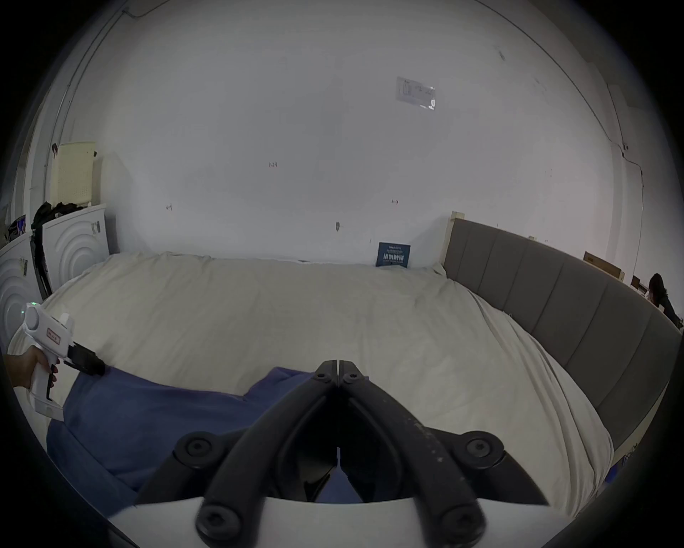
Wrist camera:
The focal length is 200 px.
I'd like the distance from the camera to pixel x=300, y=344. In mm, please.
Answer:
Looks like 422 mm.
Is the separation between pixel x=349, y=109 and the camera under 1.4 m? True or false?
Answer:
true
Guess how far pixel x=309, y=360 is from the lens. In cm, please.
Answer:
Roughly 38.1 cm.
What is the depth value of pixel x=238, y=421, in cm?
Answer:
Looks like 23.2 cm.
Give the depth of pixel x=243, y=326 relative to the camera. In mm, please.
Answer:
Its depth is about 451 mm.
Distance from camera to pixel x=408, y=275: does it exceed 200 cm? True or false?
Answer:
false
